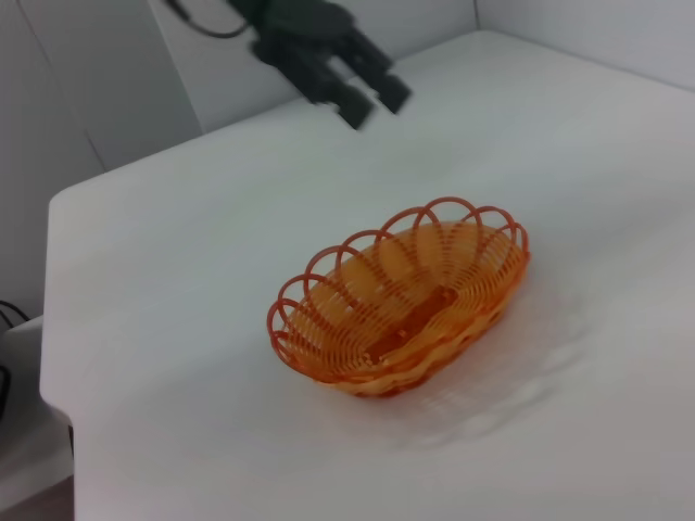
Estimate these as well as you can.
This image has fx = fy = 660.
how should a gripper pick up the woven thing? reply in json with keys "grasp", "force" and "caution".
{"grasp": "pinch one side wall just below the looped rim", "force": "gentle", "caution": "don't pull on the thin loops, they could bend or snag"}
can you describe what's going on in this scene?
an oval orange-brown woven basket with a looped rim sits on a white table, and it looks empty. dark, blurry gripper fingers reach in from the top, and there are pale walls or panels behind the table.
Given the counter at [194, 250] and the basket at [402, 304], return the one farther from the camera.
counter
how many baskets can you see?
there's just one basket.
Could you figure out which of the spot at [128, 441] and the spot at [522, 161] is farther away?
spot at [522, 161]
